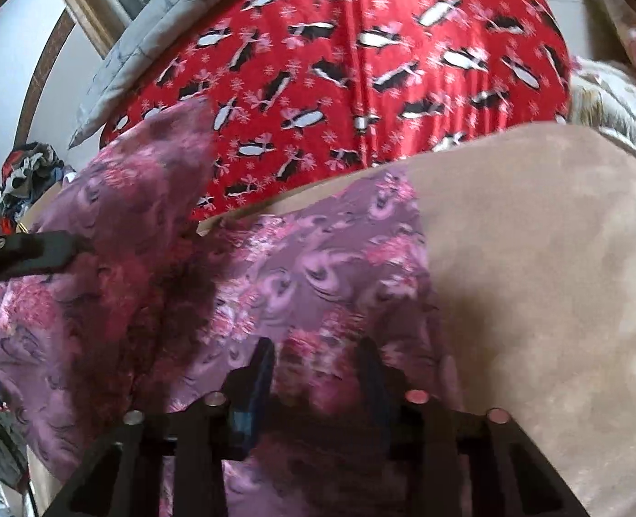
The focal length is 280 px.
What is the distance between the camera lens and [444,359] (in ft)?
0.354

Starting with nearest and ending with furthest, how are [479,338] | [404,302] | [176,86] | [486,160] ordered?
[479,338]
[404,302]
[486,160]
[176,86]

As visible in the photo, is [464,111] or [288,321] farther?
[464,111]

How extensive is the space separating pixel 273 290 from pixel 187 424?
12.5 centimetres

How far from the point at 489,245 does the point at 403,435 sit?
4.77 inches

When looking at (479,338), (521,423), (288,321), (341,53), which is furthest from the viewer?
(341,53)

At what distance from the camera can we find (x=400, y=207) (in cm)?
18.9

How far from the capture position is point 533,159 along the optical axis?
161mm

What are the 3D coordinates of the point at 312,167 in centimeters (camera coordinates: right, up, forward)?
(-0.7, 11.9, 35.4)

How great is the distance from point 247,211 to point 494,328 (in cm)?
31.3

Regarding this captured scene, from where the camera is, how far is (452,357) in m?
0.110

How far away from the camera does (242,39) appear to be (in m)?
0.245

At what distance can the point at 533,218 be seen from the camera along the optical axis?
132mm

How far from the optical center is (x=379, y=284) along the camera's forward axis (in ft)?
0.488

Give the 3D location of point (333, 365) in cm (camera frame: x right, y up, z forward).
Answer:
(0.8, -5.2, 12.8)

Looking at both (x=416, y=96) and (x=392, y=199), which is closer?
(x=392, y=199)

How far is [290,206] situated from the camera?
29.7 cm

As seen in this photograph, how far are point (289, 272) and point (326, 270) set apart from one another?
2.9cm

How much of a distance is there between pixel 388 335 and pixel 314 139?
0.274 metres

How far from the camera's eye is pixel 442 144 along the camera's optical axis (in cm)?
29.3

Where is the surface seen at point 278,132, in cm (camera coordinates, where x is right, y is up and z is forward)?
(-4.8, 15.9, 32.6)

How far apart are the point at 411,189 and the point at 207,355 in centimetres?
19.4
